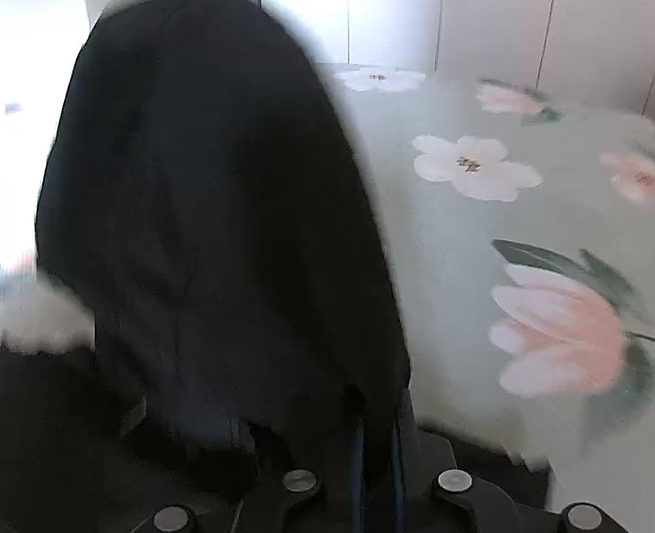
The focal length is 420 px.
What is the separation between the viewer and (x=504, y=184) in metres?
0.558

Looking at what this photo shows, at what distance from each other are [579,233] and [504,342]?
0.232 metres

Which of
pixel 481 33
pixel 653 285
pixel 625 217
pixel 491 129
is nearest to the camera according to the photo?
pixel 653 285

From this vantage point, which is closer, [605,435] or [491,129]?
[605,435]

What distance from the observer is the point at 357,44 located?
60.12 inches

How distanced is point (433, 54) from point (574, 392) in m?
1.495

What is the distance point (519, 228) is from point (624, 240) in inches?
6.47

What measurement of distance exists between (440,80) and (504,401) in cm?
79.7

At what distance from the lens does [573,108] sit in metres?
0.818

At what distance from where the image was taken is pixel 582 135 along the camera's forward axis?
703 mm

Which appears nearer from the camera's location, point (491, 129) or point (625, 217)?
point (625, 217)

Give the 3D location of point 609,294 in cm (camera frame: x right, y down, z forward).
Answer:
(31.9, 2.8, 40.0)

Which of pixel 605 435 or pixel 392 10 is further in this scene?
pixel 392 10

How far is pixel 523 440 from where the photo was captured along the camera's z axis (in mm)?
292

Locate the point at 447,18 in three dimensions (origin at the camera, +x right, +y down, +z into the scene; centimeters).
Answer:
(42.2, -94.7, 133.8)

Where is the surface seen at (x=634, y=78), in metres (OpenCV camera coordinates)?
(1.166, -0.774, 1.196)

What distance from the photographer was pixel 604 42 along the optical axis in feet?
3.817

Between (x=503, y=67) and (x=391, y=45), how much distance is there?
44.5 cm

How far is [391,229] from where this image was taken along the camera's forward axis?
1.606 ft

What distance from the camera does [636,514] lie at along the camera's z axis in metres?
0.225

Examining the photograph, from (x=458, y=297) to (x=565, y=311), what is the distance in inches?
4.67

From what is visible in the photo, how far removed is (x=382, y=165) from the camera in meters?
0.597

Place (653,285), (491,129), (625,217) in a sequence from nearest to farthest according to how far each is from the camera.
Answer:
1. (653,285)
2. (625,217)
3. (491,129)
